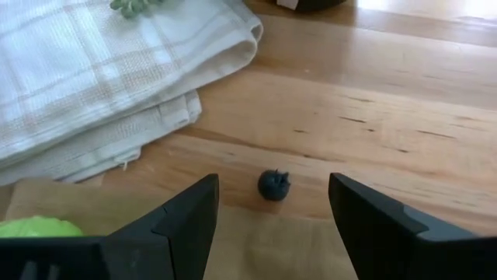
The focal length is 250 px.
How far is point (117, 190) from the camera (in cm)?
12.6
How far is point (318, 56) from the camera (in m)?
0.154
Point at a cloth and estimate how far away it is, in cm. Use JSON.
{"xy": [99, 68], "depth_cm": 12.4}
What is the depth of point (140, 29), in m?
0.134
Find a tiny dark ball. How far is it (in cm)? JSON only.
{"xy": [273, 185], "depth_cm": 11.9}
